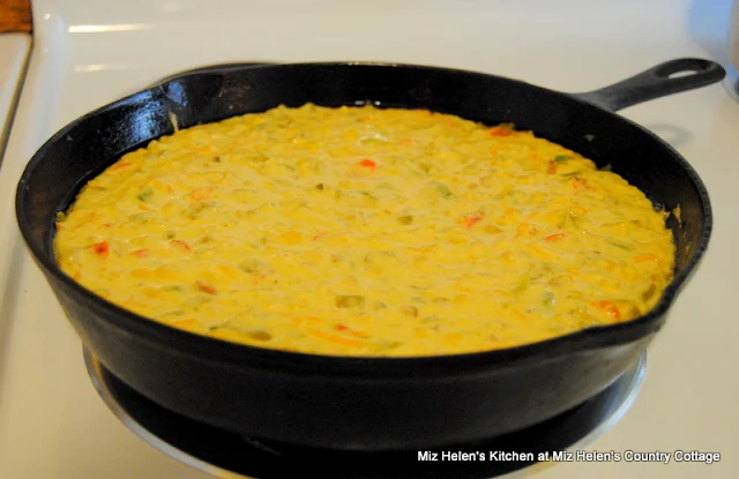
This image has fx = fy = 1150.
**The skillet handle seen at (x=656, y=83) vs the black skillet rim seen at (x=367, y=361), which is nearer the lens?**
black skillet rim

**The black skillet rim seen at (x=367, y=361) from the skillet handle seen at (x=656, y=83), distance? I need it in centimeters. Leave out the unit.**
33.6

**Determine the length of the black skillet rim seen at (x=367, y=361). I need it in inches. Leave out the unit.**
9.9

